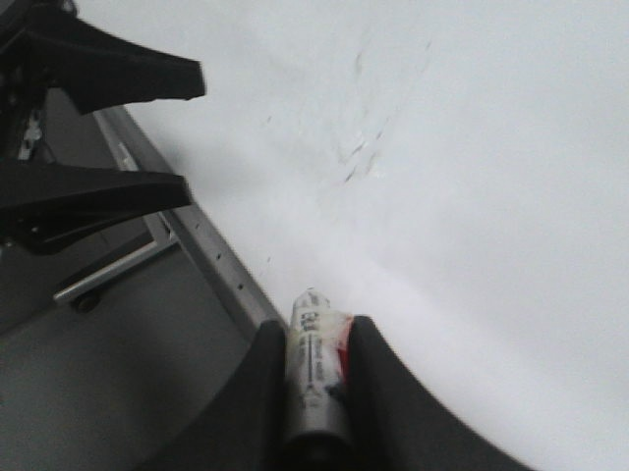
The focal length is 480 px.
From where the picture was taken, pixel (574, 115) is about 21.7 cm away.
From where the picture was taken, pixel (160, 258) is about 137.9 cm away.
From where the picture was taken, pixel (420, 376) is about 24.6 cm away.
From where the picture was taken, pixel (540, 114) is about 22.5 cm away.
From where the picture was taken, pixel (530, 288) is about 22.0 cm away.
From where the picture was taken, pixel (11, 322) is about 128.7 cm away.
